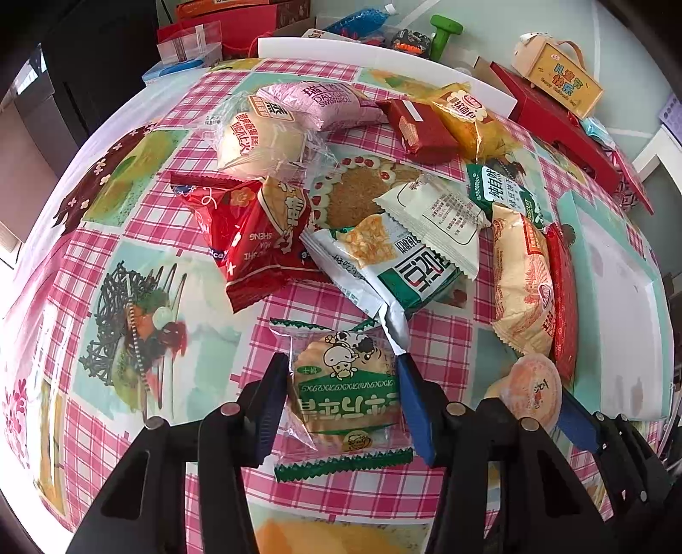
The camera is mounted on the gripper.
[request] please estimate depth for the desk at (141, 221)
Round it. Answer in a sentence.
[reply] From the look of it, the desk at (141, 221) is 14 centimetres from the camera.
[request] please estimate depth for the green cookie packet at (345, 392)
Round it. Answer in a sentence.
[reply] From the look of it, the green cookie packet at (345, 392) is 10 centimetres from the camera.
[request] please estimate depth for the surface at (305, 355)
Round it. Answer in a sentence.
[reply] From the look of it, the surface at (305, 355) is 11 centimetres from the camera.
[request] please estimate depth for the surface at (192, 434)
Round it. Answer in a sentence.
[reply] From the look of it, the surface at (192, 434) is 7 centimetres from the camera.
